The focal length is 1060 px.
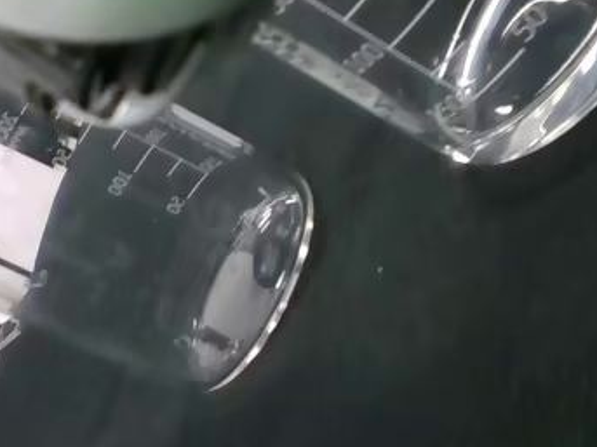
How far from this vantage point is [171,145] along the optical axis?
0.280 m

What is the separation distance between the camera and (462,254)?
189 mm

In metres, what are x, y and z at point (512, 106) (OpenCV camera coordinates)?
(0.035, -0.019, 0.174)

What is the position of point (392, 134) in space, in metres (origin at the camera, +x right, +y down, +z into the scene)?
(0.021, -0.020, 0.239)

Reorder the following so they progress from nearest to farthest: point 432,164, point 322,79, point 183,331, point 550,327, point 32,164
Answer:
point 550,327
point 322,79
point 432,164
point 32,164
point 183,331

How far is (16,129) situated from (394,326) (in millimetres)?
98

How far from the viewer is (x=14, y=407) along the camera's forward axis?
0.451 meters

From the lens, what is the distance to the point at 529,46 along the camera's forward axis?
0.166 meters

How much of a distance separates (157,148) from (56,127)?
0.038 metres

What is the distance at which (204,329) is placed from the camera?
0.273m

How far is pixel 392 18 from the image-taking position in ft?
0.535

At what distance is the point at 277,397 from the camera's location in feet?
0.752

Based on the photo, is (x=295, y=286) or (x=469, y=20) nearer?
(x=469, y=20)

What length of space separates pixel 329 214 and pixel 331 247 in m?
0.012

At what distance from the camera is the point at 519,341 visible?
0.163m

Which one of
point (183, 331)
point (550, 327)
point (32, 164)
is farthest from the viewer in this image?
point (183, 331)

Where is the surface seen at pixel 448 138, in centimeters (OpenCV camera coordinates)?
(2.6, -1.5, 18.6)

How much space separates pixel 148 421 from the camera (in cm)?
29.4

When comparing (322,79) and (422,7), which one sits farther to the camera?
(322,79)

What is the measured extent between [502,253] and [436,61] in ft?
0.112

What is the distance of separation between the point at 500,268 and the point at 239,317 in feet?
0.333

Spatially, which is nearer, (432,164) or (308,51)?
(308,51)
